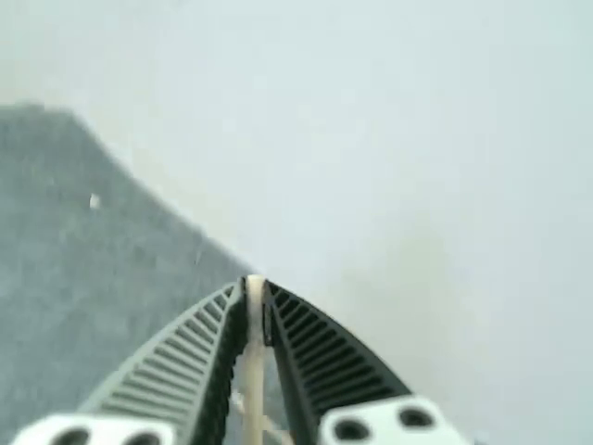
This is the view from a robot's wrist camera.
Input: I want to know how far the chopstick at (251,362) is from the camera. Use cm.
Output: Its depth is about 12.5 centimeters.
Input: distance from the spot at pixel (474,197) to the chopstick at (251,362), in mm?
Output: It comes to 199 millimeters.
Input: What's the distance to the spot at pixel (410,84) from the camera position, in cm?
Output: Roughly 25.8 centimeters.
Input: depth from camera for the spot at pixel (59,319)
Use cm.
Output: The spot at pixel (59,319) sits about 28.2 centimeters away.
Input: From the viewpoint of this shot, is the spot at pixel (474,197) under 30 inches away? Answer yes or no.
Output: Yes
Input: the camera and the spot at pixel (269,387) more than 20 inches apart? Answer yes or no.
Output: No
